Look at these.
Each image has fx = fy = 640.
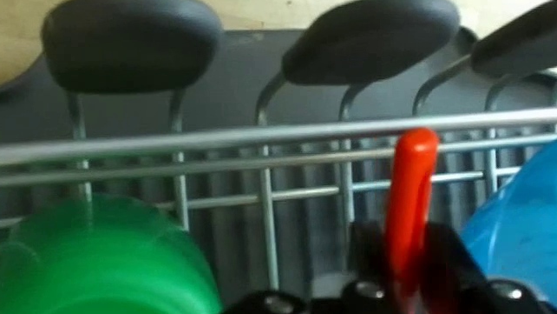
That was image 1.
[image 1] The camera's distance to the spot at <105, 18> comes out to 126 mm.
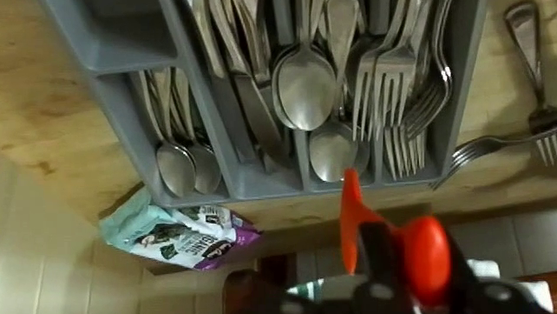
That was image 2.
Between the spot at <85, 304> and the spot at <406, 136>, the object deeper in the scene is the spot at <85, 304>.
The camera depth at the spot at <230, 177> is 532 mm.
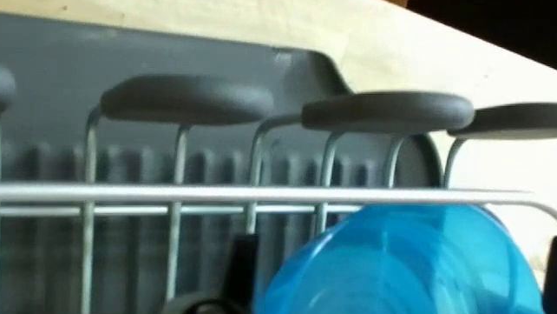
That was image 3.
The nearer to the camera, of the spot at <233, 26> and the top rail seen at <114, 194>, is the top rail seen at <114, 194>.
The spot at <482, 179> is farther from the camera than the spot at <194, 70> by 91 mm.
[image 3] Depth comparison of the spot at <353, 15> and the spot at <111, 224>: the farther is the spot at <353, 15>.
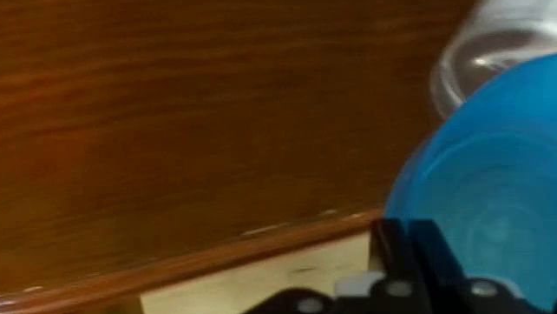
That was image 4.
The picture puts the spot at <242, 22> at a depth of 359 mm.
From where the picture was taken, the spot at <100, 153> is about 338 mm away.
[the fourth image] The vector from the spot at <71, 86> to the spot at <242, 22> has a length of 99 mm.
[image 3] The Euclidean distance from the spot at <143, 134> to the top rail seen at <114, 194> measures 105 mm.
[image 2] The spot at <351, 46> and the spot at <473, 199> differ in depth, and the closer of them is the spot at <351, 46>.
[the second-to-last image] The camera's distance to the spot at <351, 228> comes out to 263 mm.
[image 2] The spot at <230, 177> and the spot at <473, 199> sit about 289 mm from each other.
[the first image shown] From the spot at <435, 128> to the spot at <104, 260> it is 89 mm.
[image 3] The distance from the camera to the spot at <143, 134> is 256 mm.
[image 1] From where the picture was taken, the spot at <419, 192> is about 143 mm away.
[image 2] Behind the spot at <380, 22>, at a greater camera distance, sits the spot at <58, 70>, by 64 mm.
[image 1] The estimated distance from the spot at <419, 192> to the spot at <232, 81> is 130 mm.
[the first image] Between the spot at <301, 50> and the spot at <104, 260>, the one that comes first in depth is the spot at <104, 260>.
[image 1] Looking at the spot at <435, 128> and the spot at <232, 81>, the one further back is the spot at <232, 81>.
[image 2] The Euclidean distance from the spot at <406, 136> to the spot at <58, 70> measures 275 mm.
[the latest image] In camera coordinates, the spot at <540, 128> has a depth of 210 mm.
